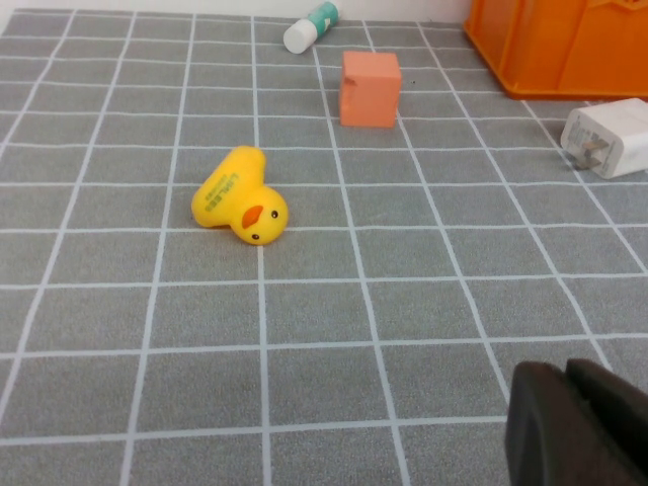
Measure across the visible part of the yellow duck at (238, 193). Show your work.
Actual size ≈ 4.4 cm
Endpoints: (213, 173), (283, 231)
Apparent size = sqrt((283 - 213)^2 + (231 - 173)^2) = 91 px
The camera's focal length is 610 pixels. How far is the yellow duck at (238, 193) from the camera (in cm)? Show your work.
Depth = focal length * actual size / apparent size = 610 * 4.4 / 91 = 29.5 cm
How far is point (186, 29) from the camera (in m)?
0.53
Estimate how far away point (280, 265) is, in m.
0.30
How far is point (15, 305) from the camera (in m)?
0.27
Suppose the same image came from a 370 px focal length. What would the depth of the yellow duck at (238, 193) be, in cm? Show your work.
Depth = focal length * actual size / apparent size = 370 * 4.4 / 91 = 17.9 cm
